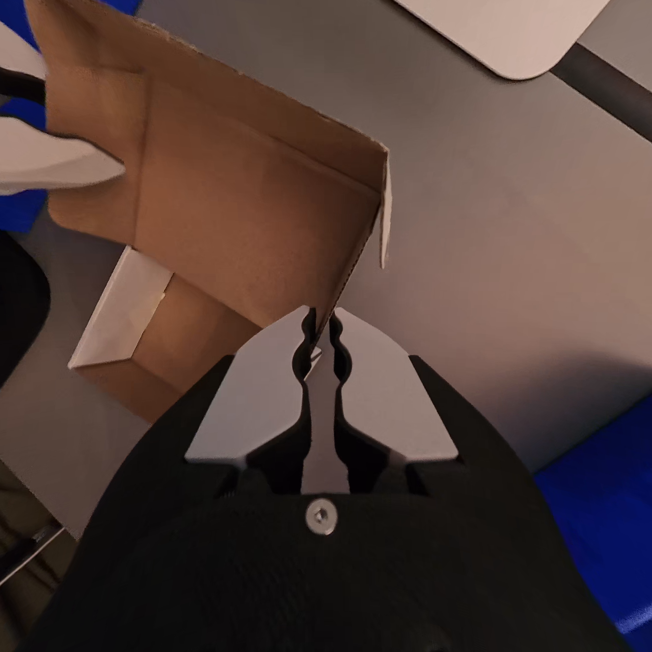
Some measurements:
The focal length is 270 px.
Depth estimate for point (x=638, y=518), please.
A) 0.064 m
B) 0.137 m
B)
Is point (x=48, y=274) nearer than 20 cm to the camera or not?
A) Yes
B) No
B)
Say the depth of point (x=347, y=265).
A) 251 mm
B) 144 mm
B)
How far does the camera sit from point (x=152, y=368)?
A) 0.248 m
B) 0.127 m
A)
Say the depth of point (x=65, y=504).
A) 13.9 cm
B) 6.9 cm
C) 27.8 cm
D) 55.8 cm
C)
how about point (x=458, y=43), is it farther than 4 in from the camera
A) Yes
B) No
A)
